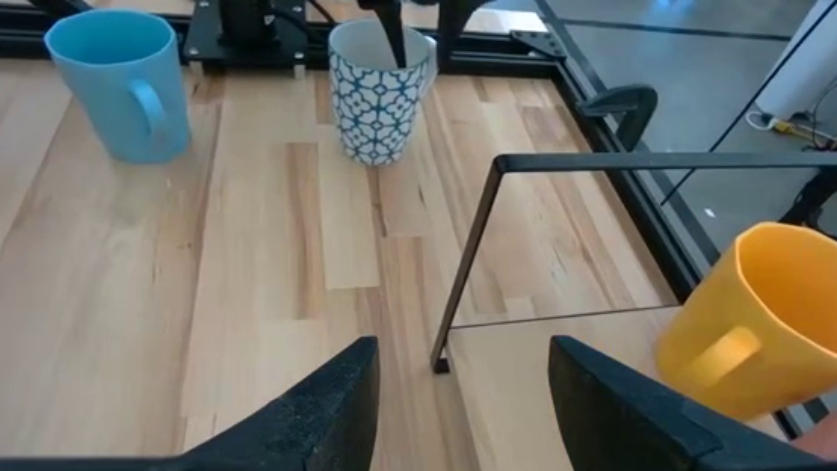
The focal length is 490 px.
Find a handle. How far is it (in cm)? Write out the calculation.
Position in the image: (735, 347)
Edges: (688, 384), (752, 334)
Span in pixels = sqrt((752 - 688)^2 + (384 - 334)^2) = 81 px
Physical span: about 3.9 cm
Distance = focal length * physical span / span in pixels = 490 * 3.9 / 81 = 23.6 cm
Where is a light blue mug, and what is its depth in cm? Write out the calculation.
Position in the image: (114, 49)
Edges: (84, 106), (177, 56)
Span in pixels = sqrt((177 - 84)^2 + (106 - 56)^2) = 106 px
Physical span: about 8.1 cm
Distance = focal length * physical span / span in pixels = 490 * 8.1 / 106 = 37.4 cm
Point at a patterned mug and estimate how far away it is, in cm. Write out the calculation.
Position in the image: (378, 91)
Edges: (331, 92), (425, 92)
Span in pixels = 425 - 331 = 94 px
Physical span: about 8.1 cm
Distance = focal length * physical span / span in pixels = 490 * 8.1 / 94 = 42.2 cm
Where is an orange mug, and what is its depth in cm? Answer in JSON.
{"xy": [775, 349], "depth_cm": 23.1}
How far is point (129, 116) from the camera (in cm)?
38.2
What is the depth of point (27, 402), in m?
0.289
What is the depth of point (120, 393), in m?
0.301
